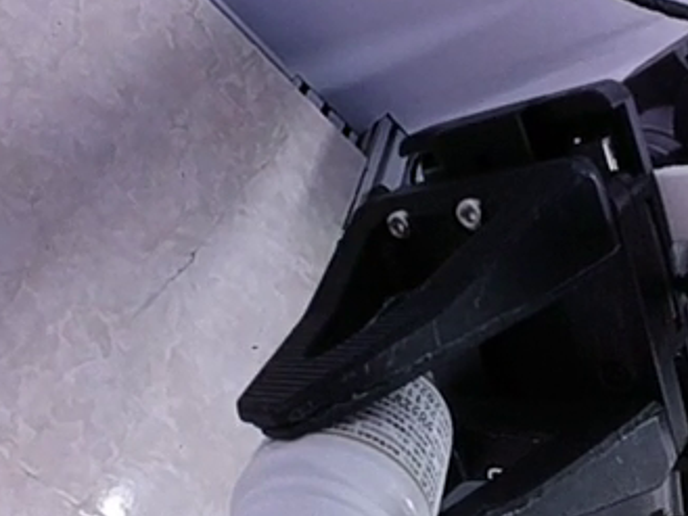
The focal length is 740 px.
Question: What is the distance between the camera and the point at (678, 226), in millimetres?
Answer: 161 mm.

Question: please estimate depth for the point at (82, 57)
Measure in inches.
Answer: 18.5 in.

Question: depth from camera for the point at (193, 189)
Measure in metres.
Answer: 0.496 m.

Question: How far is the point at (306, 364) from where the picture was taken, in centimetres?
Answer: 12.9 cm.

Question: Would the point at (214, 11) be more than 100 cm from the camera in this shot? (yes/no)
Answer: No.

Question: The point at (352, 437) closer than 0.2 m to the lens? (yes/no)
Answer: Yes.

